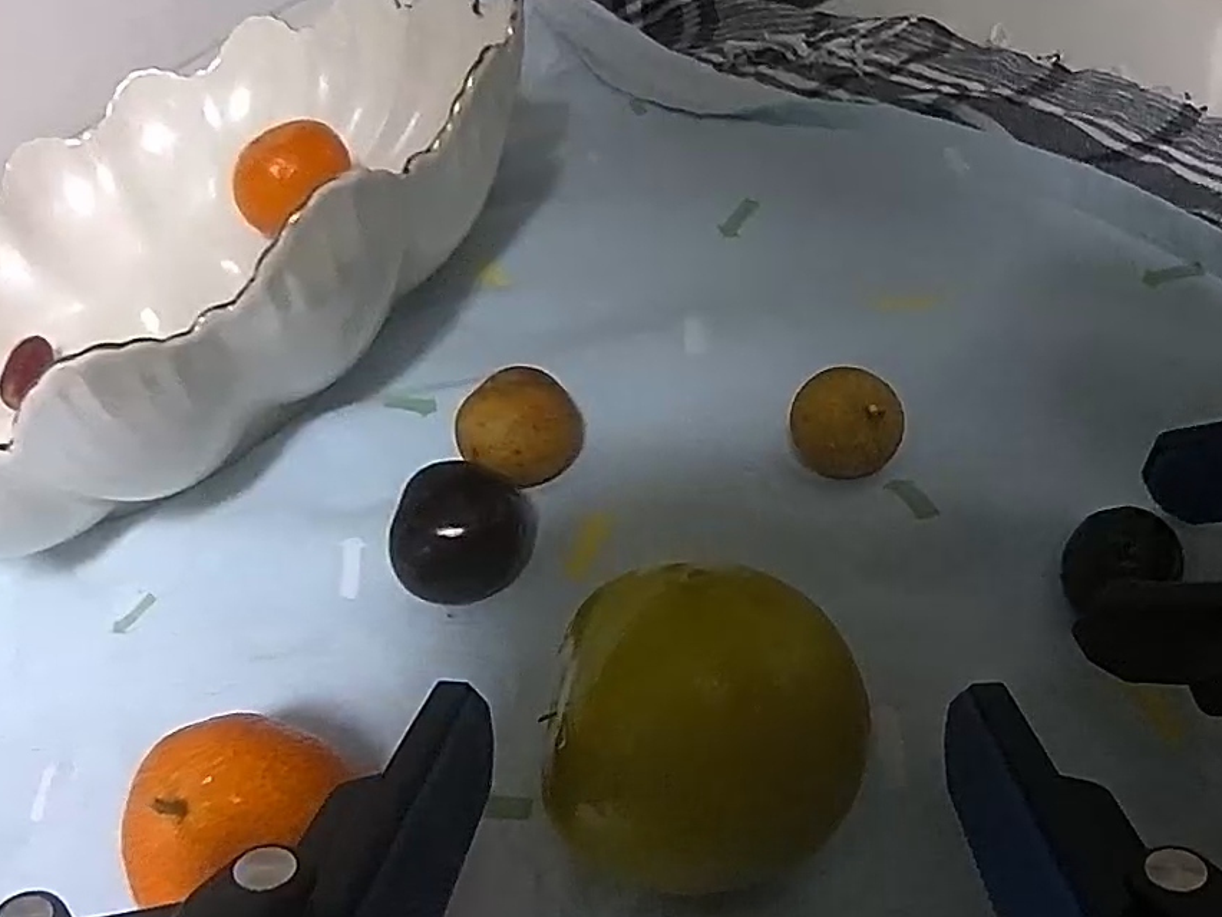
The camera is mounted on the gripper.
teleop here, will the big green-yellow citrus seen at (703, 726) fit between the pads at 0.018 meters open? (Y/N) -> N
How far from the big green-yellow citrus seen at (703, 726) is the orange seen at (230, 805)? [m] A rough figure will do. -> 0.07 meters
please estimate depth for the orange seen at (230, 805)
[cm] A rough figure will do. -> 11 centimeters
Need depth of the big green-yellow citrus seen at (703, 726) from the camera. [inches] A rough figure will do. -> 4 inches
